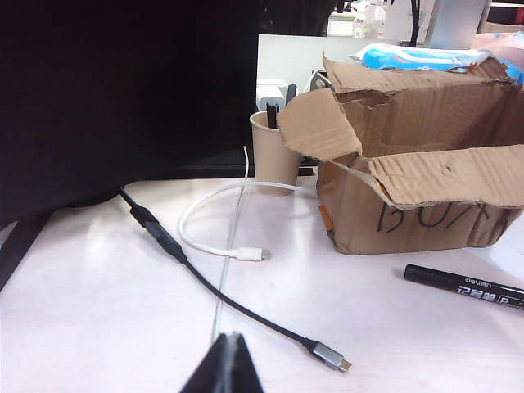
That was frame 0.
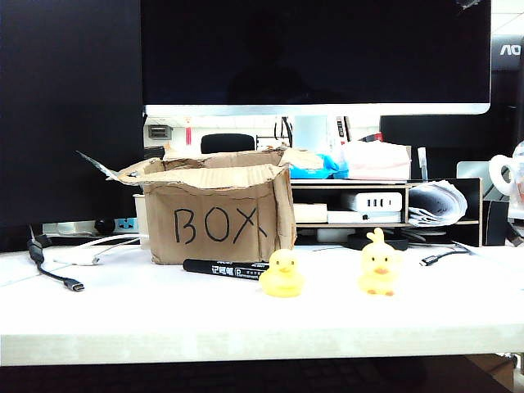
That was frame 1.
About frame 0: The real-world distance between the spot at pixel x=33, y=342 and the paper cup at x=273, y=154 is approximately 295mm.
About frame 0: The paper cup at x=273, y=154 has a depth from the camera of 447mm.
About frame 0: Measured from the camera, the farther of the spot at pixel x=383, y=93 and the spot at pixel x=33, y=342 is the spot at pixel x=383, y=93.
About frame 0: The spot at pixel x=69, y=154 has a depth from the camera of 328mm.
